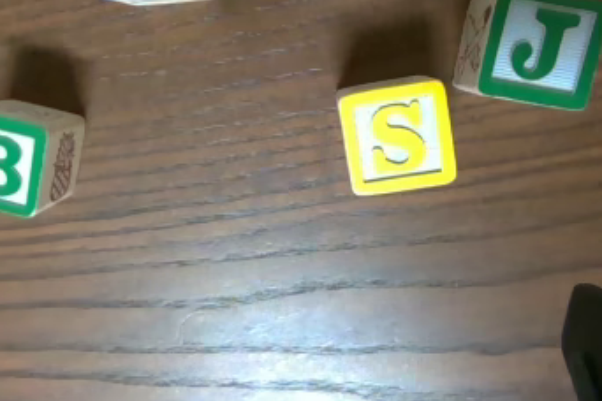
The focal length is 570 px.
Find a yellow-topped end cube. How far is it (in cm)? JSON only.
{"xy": [395, 109], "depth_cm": 16.1}
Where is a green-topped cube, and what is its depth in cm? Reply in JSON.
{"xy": [532, 39], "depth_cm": 15.4}
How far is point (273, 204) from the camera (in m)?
0.200
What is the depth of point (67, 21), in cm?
19.9
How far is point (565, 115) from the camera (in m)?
0.185
